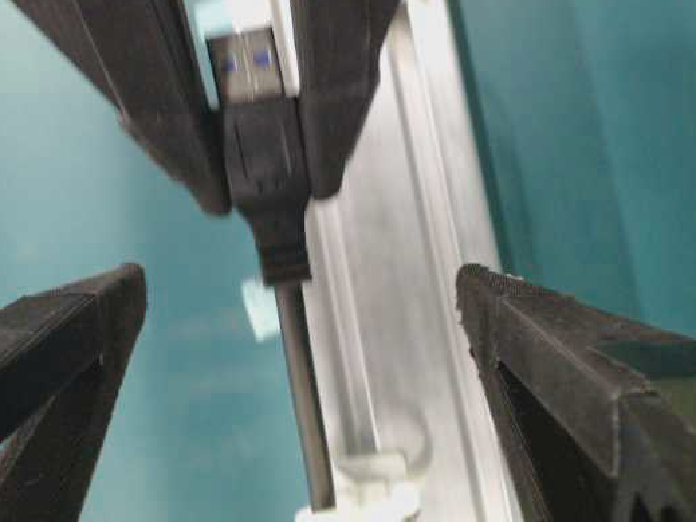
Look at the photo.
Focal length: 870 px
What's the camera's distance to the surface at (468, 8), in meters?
0.267 m

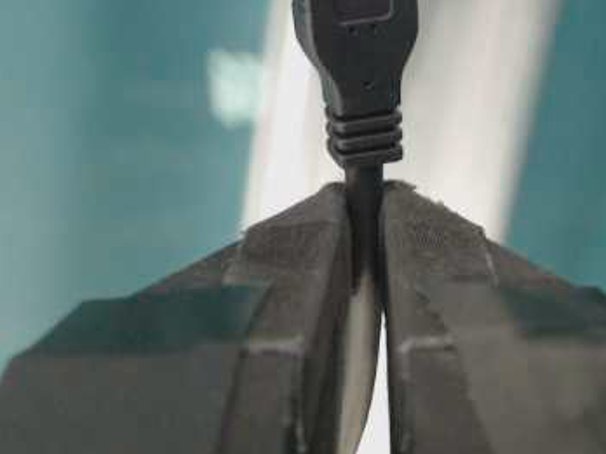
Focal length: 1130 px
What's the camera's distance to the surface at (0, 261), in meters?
0.290 m

